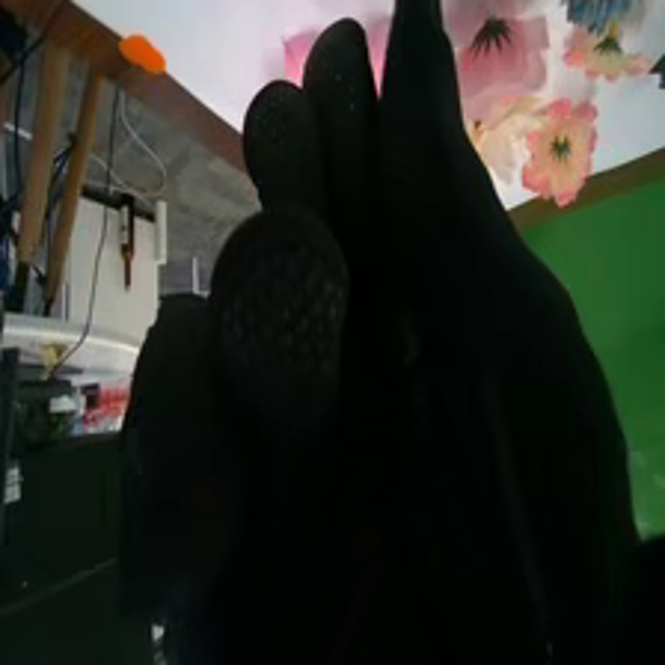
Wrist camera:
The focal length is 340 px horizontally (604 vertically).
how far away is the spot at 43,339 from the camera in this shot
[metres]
approximately 0.494 m
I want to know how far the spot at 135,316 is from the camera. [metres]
approximately 1.935 m
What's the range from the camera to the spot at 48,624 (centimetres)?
approximately 61.6 cm
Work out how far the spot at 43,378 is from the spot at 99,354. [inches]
approximately 3.2 in
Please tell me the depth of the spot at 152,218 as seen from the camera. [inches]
approximately 80.9 in
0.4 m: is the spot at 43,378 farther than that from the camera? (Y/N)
Y
